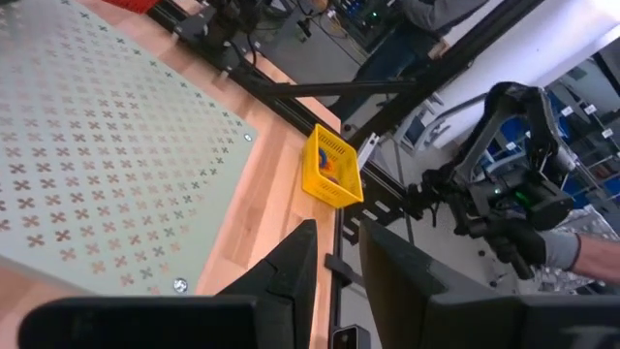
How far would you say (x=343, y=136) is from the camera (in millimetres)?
785

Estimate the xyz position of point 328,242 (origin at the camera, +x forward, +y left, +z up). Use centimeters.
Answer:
(54.2, -2.9, -11.2)

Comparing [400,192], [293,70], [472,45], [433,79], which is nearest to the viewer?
[472,45]

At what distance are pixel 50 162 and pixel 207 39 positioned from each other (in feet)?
1.57

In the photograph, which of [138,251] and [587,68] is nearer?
[138,251]

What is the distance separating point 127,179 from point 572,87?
5.68m

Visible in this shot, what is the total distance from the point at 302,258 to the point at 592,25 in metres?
4.41

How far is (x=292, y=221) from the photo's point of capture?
51.1 cm

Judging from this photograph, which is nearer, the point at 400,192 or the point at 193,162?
the point at 193,162

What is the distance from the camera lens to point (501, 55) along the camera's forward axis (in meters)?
3.40

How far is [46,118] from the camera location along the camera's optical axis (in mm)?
201

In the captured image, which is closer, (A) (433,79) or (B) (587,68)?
(A) (433,79)

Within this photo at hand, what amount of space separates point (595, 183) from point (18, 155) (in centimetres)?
585.3

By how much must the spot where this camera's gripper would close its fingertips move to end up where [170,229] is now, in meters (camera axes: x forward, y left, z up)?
(0.105, 0.107, -0.016)

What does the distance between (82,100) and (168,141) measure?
0.06 metres

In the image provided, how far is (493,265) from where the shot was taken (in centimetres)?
367.0

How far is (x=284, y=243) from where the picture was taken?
0.08m

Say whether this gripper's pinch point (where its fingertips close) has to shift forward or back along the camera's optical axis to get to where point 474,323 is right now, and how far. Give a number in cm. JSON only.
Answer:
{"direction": "back", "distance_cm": 6.6}

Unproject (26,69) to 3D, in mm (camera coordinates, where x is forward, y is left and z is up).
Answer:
(211, 194, 74)

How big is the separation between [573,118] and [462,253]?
288.7 cm

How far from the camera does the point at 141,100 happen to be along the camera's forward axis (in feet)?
0.86

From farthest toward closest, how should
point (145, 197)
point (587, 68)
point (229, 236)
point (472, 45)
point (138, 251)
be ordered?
point (587, 68) > point (472, 45) > point (229, 236) > point (145, 197) > point (138, 251)

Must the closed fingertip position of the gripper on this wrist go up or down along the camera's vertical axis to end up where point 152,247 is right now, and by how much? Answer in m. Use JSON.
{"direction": "down", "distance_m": 0.025}

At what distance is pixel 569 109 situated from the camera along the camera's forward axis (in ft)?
14.37

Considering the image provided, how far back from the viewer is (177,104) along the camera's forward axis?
287mm

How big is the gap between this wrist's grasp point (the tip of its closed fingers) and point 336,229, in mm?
476

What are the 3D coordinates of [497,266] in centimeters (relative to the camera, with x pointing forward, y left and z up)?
(363.8, -216.9, -103.3)
